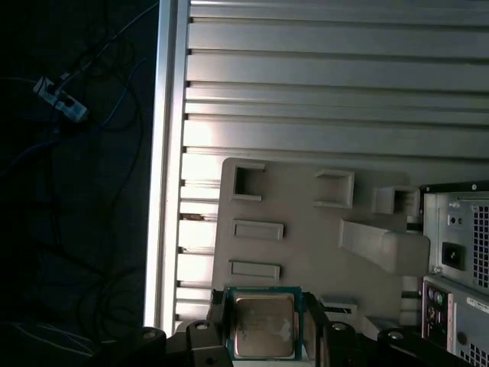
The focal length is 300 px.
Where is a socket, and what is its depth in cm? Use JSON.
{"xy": [63, 102], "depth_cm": 119.6}
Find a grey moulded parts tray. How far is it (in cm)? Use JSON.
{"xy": [283, 210], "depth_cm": 34.9}
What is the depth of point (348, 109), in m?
0.36
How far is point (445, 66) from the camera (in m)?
0.36
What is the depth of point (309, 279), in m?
0.35
